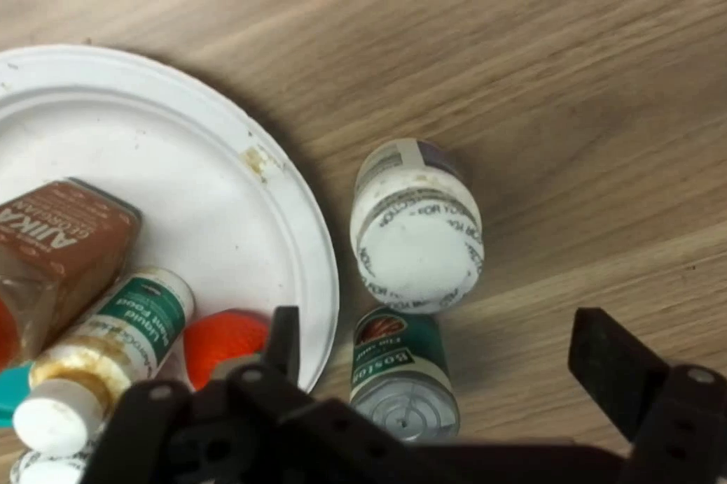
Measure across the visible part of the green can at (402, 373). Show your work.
True size ≈ 4.1 cm
Opposite edges: (351, 373), (448, 373)
Size in pixels = 448 − 351 = 97 px
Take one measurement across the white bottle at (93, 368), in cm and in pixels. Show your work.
True size ≈ 9.7 cm
Opposite edges: (22, 441), (181, 280)
Size in pixels = √((181 − 22)² + (441 − 280)²) = 226 px
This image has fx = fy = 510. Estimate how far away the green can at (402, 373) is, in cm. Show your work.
Distance from the camera = focal length × true size / size in pixels = 510 × 4.1 / 97 = 21.6 cm
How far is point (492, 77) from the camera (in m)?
0.216
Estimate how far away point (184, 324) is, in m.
0.257
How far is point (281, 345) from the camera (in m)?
0.130
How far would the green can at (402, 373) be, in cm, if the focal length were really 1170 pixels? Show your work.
Distance from the camera = focal length × true size / size in pixels = 1170 × 4.1 / 97 = 49.5 cm
